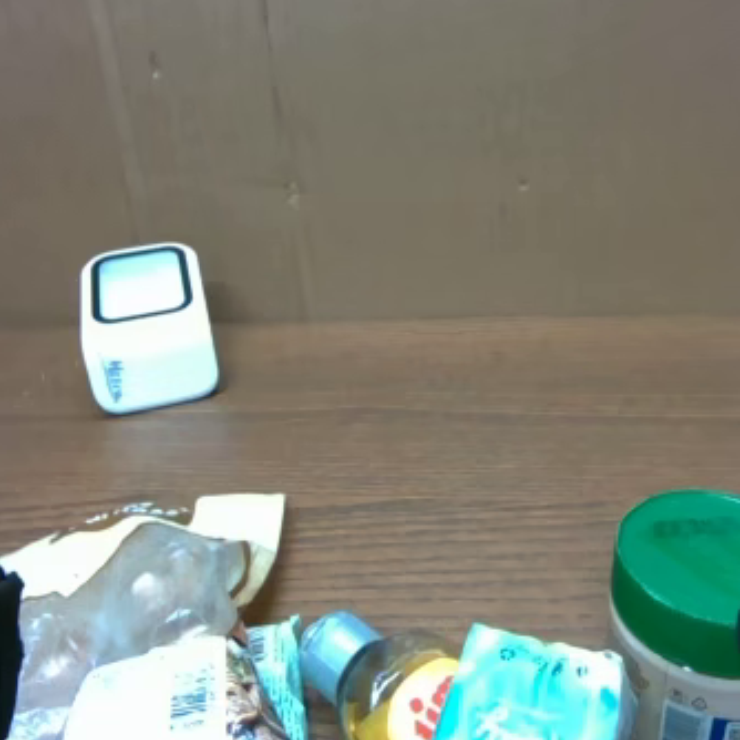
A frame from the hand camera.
How far must you still advance to be level with the packet near column 541, row 690? [inches] -> Only counting the approach direction, the packet near column 541, row 690 is forward of the fingertip plane by 3.0 inches.
The yellow bottle — how much sideways and how much up or down to line up? [inches] -> The gripper is lined up with the yellow bottle once it moves 0.2 inches to the left and 5.8 inches down.
Where does the packet near column 541, row 690 sit laterally compared with the fingertips? [inches] -> The arm's lateral step to align the jaws with the packet near column 541, row 690 is 1.6 inches to the right.
Vertically, in the gripper's view, how far is the packet near column 541, row 690 from the jaws' center line? [inches] -> Looking through the wrist camera, the vertical separation between the gripper's forward line and the packet near column 541, row 690 is 4.3 inches down.
